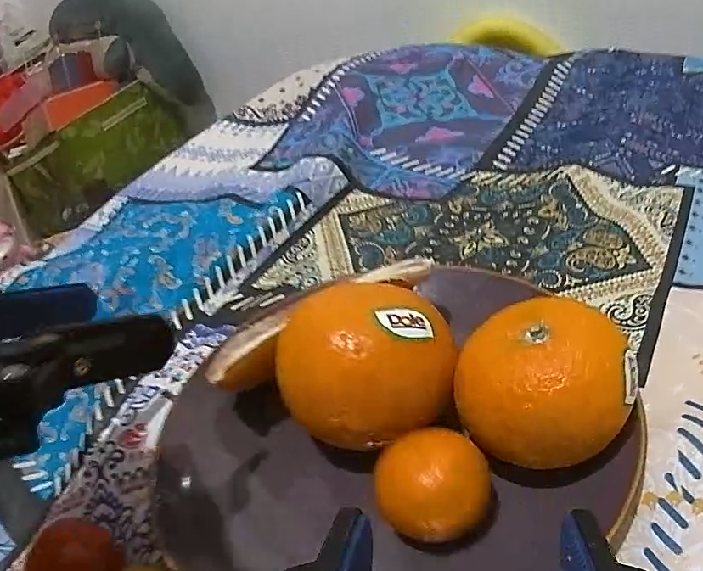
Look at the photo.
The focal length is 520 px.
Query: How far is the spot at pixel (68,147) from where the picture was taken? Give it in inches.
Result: 49.7 in.
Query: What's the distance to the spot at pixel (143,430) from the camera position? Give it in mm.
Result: 242 mm.
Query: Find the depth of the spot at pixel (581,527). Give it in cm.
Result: 9.3 cm.
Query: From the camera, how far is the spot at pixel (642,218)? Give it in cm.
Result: 28.0 cm.
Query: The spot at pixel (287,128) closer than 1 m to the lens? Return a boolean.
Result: True
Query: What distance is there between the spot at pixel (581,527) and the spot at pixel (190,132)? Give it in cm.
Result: 175.5 cm.
